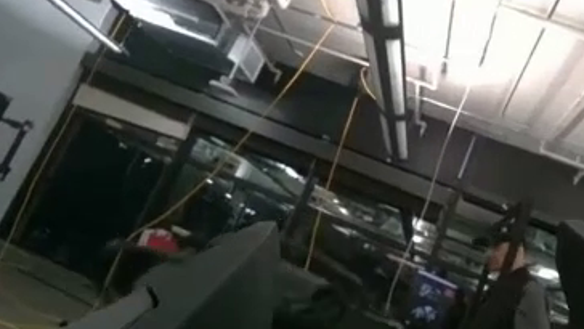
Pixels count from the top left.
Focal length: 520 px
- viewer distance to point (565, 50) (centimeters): 321
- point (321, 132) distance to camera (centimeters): 548
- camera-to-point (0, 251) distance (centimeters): 568
